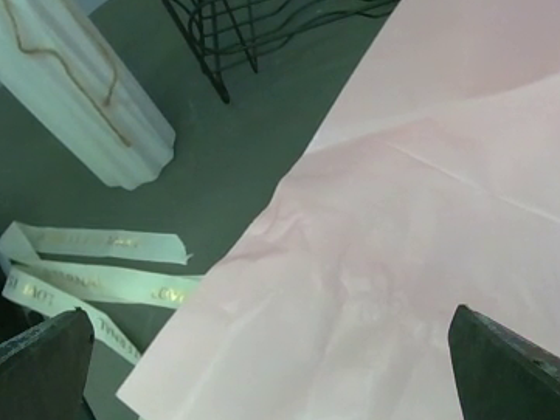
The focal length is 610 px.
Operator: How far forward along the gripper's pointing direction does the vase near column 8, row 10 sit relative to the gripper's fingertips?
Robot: 28.3 centimetres forward.
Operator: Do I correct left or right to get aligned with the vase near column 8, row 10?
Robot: Left, that's it.
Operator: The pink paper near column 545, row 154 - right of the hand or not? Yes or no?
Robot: Yes
